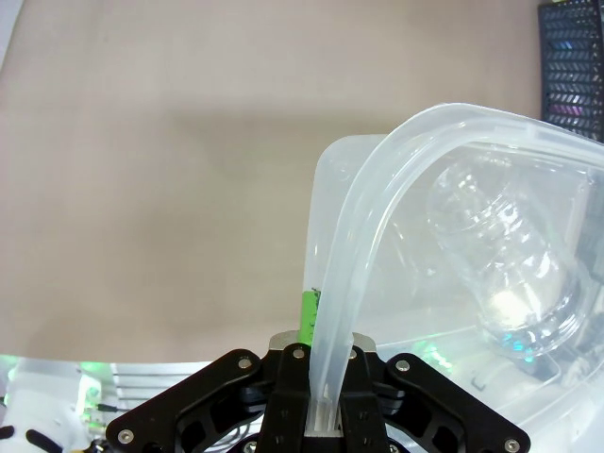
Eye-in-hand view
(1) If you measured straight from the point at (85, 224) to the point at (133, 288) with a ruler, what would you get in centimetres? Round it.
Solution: Roughly 8 centimeters.
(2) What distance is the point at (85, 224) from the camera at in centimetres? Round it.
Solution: Roughly 28 centimeters.
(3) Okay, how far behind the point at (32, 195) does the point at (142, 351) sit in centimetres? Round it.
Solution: Roughly 9 centimeters.
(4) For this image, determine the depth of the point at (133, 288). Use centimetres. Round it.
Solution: Roughly 32 centimeters.
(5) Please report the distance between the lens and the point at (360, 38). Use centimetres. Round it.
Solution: Roughly 31 centimeters.
